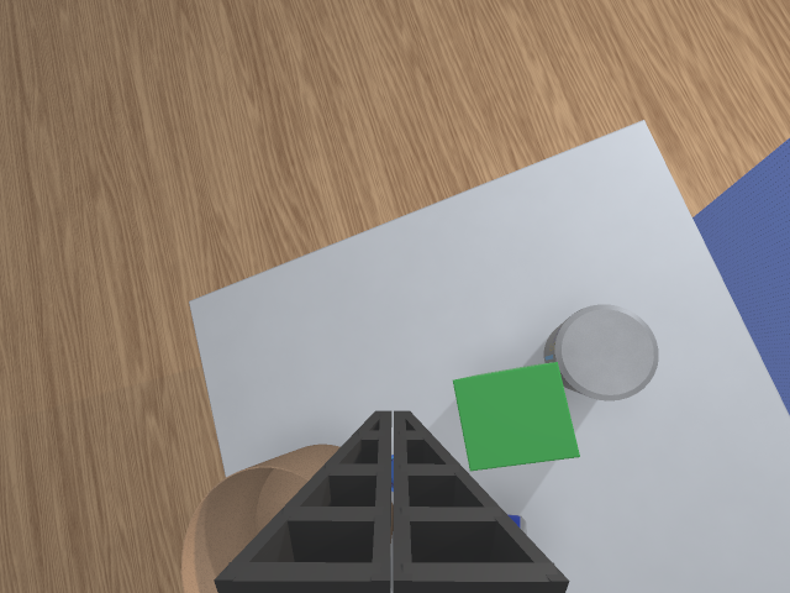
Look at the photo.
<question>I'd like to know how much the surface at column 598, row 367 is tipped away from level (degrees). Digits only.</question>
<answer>0</answer>
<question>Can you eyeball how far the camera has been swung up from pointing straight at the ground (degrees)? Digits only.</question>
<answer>17</answer>
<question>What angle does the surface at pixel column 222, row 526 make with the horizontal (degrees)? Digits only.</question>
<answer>90</answer>
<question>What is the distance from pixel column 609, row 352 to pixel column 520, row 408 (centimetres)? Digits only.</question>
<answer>10.9</answer>
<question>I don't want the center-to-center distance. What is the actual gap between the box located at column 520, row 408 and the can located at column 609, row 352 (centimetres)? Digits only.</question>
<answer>0.7</answer>
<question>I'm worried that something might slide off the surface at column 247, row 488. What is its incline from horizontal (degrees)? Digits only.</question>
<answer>90</answer>
